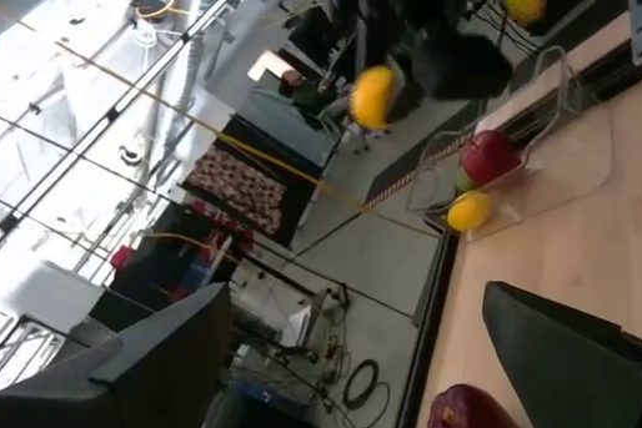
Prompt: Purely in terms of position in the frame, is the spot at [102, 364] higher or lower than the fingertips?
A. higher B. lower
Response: B

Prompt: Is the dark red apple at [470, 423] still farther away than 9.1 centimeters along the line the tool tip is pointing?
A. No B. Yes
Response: B

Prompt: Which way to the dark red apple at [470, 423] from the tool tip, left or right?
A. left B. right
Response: B

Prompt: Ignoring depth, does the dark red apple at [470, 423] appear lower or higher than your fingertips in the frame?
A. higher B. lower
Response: B

